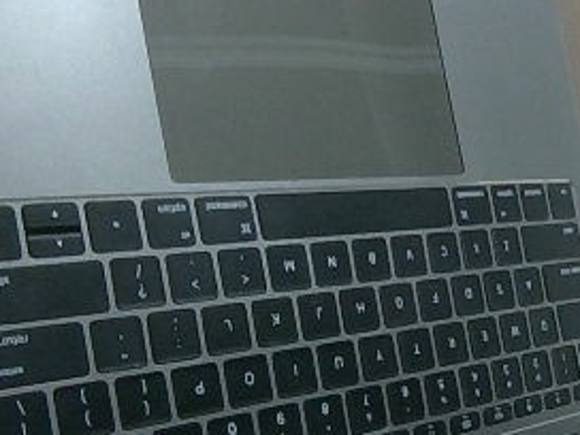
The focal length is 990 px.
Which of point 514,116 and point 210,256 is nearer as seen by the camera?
point 210,256

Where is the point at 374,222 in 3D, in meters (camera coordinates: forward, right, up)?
(0.389, 0.033, -0.002)

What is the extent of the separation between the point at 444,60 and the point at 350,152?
7.2 centimetres

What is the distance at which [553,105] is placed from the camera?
0.47 metres

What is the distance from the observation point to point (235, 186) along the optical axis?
359 mm

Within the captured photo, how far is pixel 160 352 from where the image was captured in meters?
0.33

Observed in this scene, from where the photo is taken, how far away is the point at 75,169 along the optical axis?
0.33 meters

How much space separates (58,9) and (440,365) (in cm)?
18.9

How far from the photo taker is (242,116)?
368mm

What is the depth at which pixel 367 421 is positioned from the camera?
36.6 cm

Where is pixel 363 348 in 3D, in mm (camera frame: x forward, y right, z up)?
(371, 27, -49)

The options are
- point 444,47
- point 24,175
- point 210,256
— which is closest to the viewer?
point 24,175

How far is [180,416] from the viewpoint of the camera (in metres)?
0.33

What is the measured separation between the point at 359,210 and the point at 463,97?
0.274 ft

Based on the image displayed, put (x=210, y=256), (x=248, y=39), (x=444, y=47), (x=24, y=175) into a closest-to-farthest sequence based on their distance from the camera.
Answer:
(x=24, y=175) < (x=210, y=256) < (x=248, y=39) < (x=444, y=47)

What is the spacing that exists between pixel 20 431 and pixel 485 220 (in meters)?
0.21

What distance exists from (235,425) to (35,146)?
0.360 ft

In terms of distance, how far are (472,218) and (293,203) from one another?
0.295 feet

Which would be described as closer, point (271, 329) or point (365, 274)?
point (271, 329)

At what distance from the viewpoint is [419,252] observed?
1.304ft

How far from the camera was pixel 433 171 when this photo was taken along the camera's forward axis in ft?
1.35

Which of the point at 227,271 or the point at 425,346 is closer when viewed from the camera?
the point at 227,271

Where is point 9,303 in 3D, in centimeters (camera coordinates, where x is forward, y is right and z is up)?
(30.8, -8.2, -2.6)
